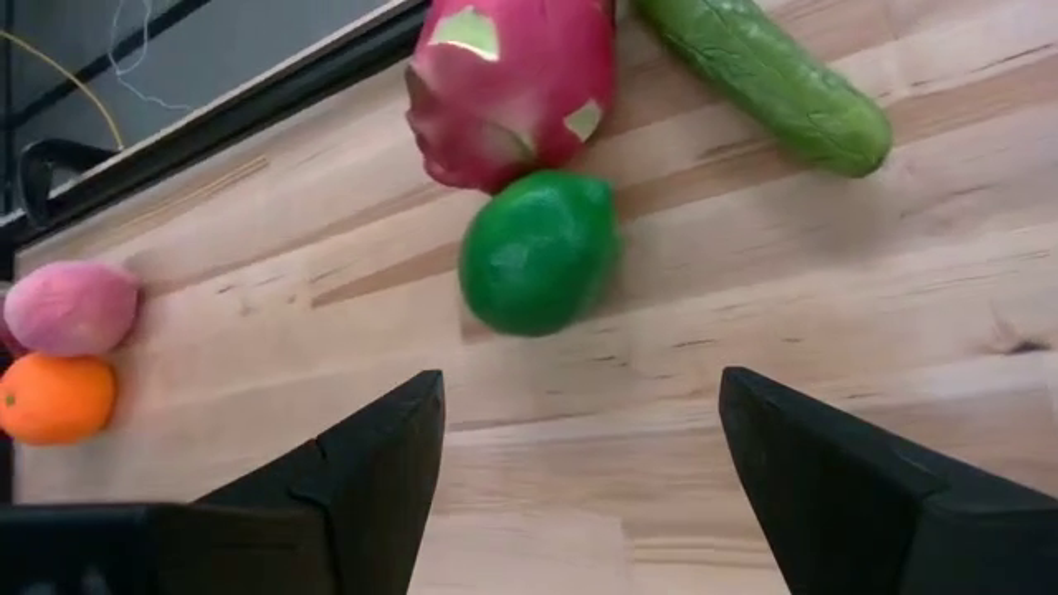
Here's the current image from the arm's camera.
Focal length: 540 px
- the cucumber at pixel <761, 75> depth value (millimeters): 217
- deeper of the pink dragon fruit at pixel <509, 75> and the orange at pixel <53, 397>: orange
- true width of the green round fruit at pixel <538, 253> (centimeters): 7.0
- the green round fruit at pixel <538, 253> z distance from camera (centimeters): 21.9
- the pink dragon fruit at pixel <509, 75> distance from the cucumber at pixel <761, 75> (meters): 0.102
